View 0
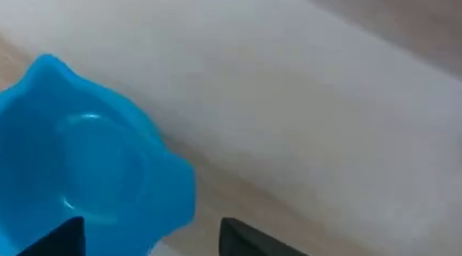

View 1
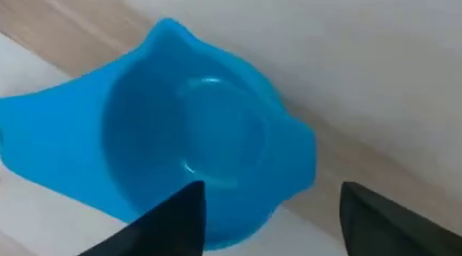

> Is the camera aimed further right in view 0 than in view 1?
yes
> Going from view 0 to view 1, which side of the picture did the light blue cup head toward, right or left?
right
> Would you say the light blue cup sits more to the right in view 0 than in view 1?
no
